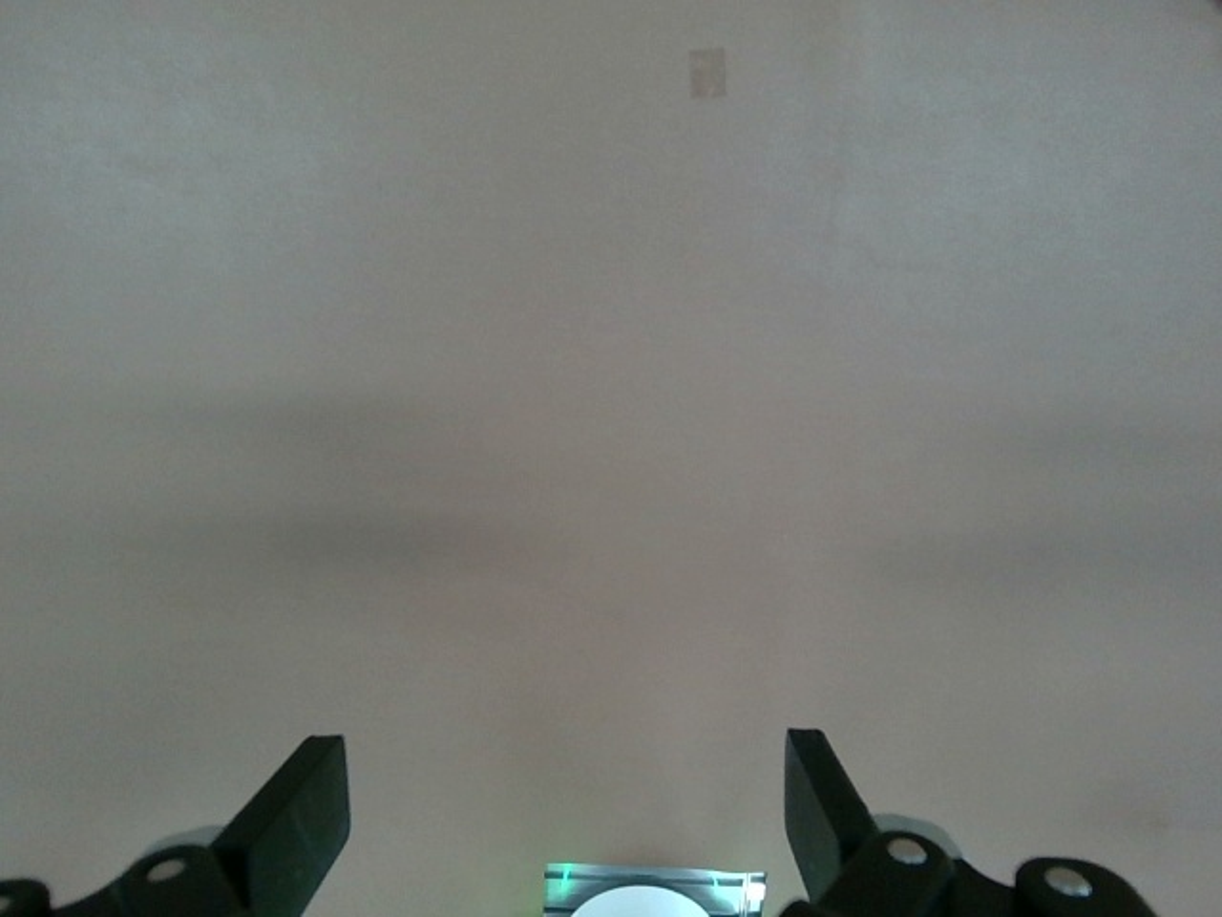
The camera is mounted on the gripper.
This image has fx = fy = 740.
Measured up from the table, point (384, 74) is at 0.0 cm.
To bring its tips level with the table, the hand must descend 39.3 cm.
